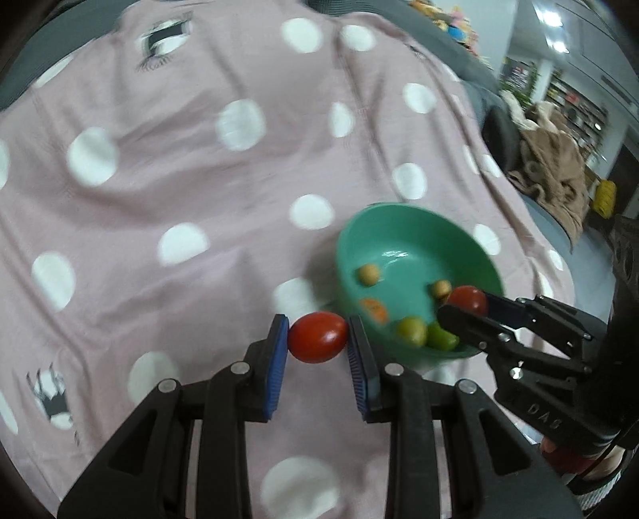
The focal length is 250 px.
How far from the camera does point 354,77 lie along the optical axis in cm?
36.5

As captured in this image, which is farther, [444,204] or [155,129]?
[444,204]

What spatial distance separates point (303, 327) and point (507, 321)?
141 mm

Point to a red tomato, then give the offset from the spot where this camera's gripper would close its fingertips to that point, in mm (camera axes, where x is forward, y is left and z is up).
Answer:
(317, 337), offset (-23, 1, 0)

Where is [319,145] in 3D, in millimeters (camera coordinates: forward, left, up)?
(389, 1, 200)

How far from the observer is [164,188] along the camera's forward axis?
0.826 ft

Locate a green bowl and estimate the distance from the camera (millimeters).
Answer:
[399, 227], 321 millimeters

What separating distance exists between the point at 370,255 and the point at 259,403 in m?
0.27

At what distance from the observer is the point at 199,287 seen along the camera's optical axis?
0.26 metres

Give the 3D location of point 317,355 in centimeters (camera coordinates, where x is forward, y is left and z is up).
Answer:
(10.8, 0.1, -4.4)

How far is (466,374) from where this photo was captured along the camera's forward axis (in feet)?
0.75

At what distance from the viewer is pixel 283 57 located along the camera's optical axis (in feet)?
0.82

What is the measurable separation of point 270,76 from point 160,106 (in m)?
0.15

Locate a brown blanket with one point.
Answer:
(554, 171)

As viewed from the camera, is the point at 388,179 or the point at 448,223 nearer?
the point at 448,223

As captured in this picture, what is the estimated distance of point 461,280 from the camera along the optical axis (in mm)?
302

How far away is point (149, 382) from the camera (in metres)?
0.19

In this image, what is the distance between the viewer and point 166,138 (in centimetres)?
22.3

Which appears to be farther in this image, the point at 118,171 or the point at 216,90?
the point at 216,90

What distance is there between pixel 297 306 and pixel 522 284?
41.9 centimetres
